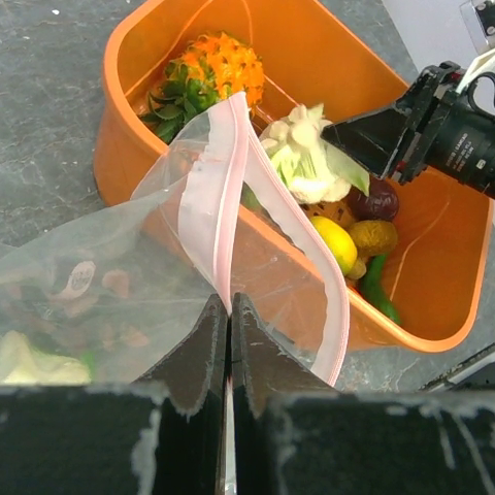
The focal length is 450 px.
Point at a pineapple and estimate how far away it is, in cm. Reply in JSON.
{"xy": [215, 71], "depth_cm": 42.5}
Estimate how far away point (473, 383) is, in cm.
58.8
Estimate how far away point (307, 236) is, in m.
0.163
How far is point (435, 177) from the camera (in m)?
0.525
